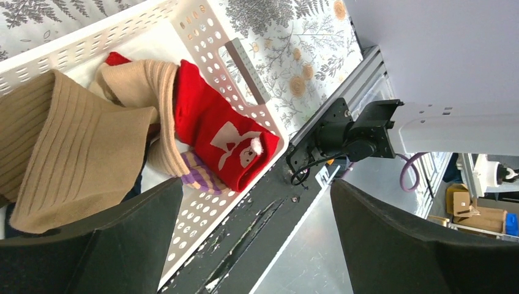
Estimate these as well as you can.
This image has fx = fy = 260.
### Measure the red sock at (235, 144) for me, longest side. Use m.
0.114 m

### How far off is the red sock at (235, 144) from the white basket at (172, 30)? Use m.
0.160 m

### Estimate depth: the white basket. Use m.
0.322 m

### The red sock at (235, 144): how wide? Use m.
0.070 m

